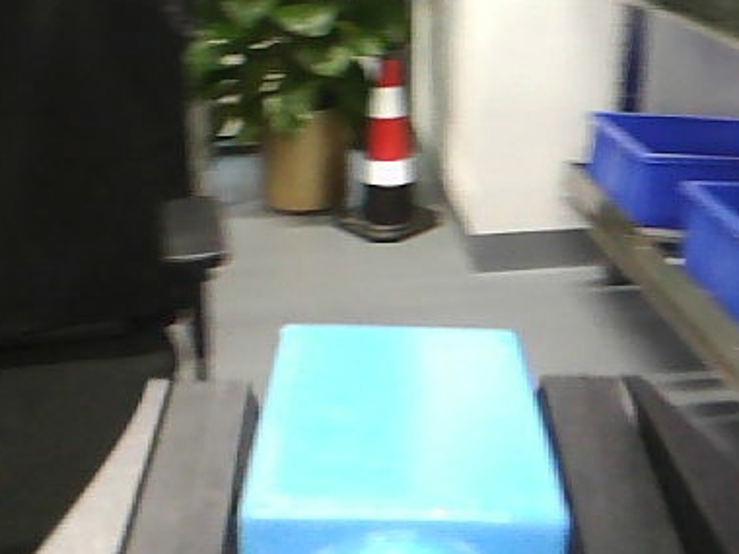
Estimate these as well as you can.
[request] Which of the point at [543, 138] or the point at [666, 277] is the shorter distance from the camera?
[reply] the point at [666, 277]
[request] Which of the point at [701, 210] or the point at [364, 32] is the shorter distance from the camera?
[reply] the point at [701, 210]
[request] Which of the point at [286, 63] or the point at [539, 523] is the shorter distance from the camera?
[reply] the point at [539, 523]
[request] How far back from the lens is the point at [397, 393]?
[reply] approximately 0.3 ft
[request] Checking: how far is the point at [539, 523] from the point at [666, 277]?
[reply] approximately 5.7 ft
